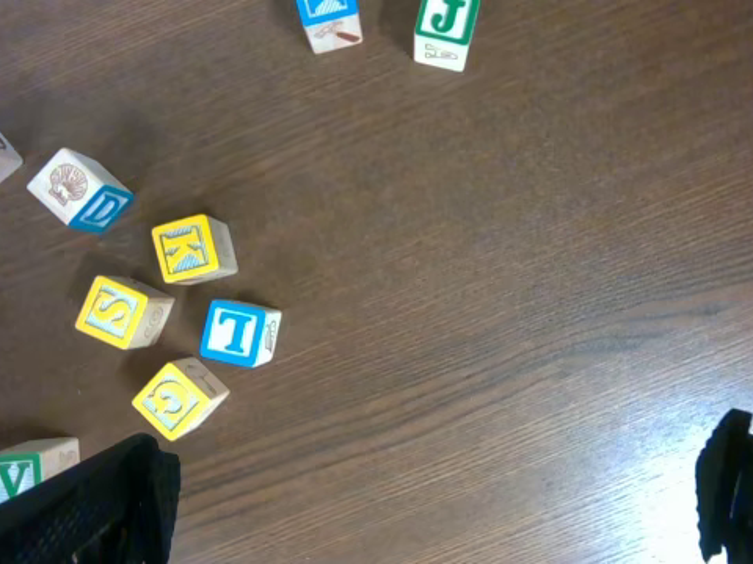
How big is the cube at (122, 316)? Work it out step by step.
True size: about 3.4 cm
Edge pixels: (111, 343), (137, 282)
Size in the image = sqrt((137 - 111)^2 + (343 - 282)^2) = 66 px
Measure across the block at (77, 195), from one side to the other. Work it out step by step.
True size: about 3.5 cm
Edge pixels: (57, 217), (103, 168)
Size in the image = sqrt((103 - 57)^2 + (217 - 168)^2) = 67 px
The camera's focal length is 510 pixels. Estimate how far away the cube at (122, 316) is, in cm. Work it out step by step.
Distance = focal length * true size / size in the image = 510 * 3.4 / 66 = 26.3 cm
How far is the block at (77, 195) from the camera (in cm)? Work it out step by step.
Distance = focal length * true size / size in the image = 510 * 3.5 / 67 = 26.6 cm
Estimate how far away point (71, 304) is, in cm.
29.5
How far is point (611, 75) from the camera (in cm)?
30.0
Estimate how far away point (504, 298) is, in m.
0.29
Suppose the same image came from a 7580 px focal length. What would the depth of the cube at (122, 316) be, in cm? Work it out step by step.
Distance = focal length * true size / size in the image = 7580 * 3.4 / 66 = 390.5 cm
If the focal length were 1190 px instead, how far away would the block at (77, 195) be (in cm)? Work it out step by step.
Distance = focal length * true size / size in the image = 1190 * 3.5 / 67 = 62.2 cm
